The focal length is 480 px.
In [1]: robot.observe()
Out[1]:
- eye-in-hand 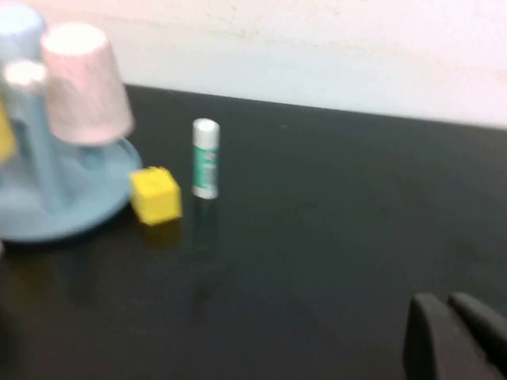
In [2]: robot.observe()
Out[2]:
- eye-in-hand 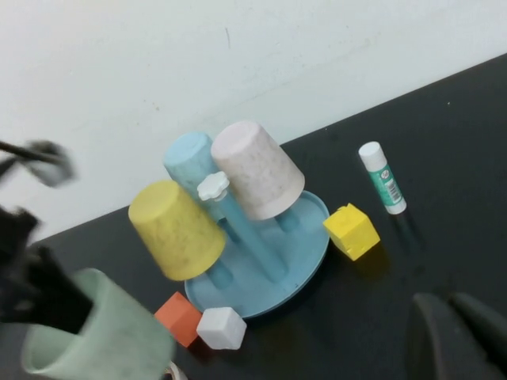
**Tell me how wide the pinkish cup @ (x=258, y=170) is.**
~56 mm.

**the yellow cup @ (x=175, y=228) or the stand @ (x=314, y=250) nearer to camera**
The yellow cup.

